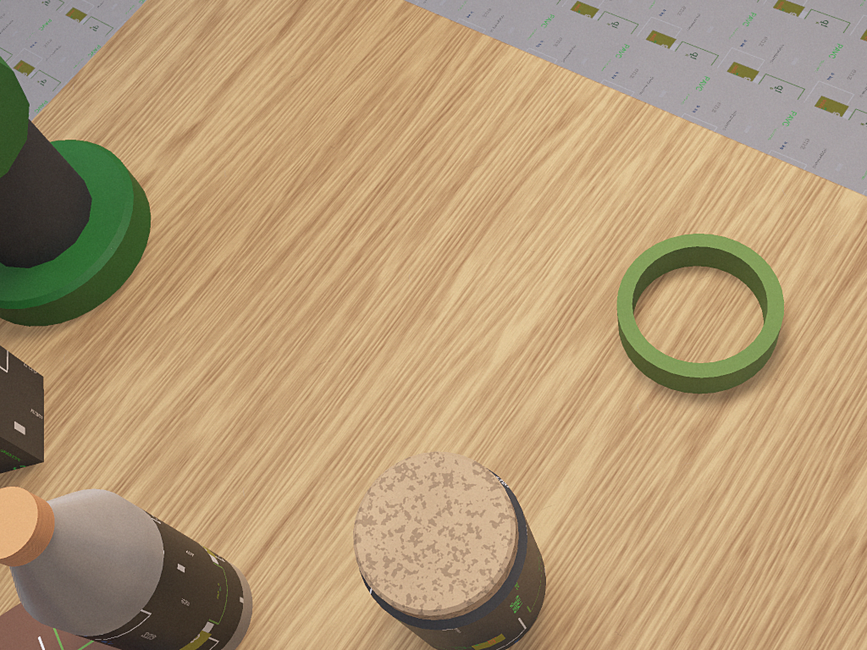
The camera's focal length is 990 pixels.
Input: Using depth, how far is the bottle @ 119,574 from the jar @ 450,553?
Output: 14.7 cm
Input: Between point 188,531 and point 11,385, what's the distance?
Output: 14.9 cm
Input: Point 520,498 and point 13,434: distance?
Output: 31.4 cm
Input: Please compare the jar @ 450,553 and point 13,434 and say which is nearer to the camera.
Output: The jar @ 450,553
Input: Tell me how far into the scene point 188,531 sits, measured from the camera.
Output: 60.0 cm
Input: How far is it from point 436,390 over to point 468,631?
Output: 18.0 cm
